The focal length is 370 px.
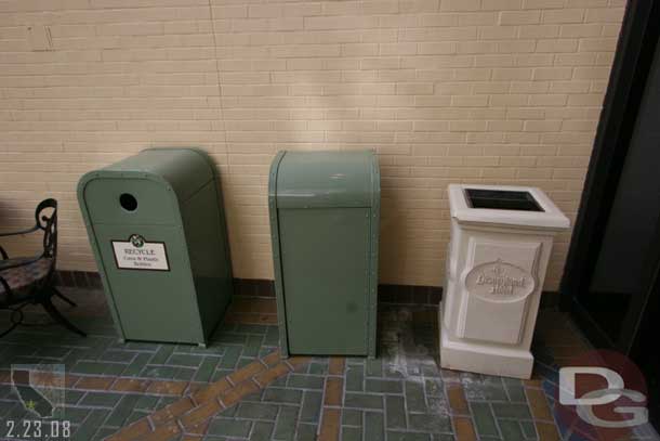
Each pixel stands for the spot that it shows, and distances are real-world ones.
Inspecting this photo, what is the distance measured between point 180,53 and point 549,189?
3016 mm

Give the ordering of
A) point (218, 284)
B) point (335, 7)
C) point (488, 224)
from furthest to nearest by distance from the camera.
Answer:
point (218, 284), point (335, 7), point (488, 224)

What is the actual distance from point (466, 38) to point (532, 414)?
8.11 feet

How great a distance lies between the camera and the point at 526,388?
241 centimetres

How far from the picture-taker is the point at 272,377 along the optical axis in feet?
8.36

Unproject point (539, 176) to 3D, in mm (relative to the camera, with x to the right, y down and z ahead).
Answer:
(1613, -342, 2840)

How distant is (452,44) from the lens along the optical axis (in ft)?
8.48

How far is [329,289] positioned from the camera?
8.21 ft

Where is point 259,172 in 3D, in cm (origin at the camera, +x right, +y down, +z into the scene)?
(-59, -40, 308)

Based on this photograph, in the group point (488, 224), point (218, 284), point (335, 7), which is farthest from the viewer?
point (218, 284)

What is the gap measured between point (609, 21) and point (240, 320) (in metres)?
3.47

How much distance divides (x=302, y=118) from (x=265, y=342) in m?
1.77

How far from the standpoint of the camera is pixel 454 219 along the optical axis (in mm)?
2322

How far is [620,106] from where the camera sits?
2.52 metres

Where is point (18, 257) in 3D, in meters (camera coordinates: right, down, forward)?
(-2.92, 0.34, 3.46)

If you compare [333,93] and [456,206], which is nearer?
[456,206]

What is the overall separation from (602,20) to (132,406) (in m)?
3.94

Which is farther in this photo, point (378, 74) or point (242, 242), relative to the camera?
point (242, 242)

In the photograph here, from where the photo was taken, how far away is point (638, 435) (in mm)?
2072

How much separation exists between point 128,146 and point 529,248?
314cm

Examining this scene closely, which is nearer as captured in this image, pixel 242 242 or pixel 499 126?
pixel 499 126

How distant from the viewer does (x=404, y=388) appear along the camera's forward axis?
7.97 ft

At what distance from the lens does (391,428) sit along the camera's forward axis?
215 cm
